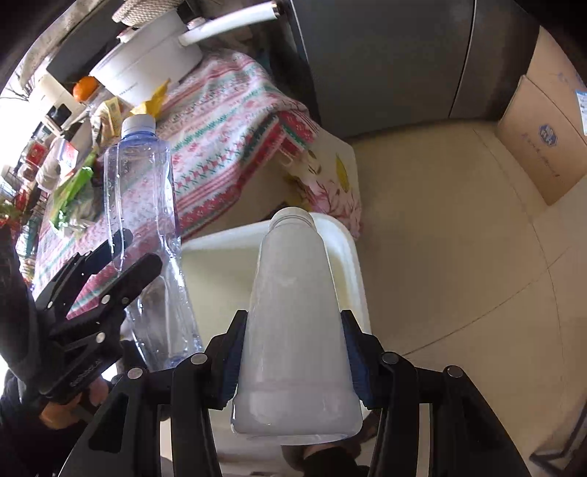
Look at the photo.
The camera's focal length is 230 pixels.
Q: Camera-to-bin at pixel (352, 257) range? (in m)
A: 0.207 meters
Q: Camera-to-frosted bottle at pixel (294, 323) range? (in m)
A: 0.094 meters
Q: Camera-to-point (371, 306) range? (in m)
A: 0.435 meters
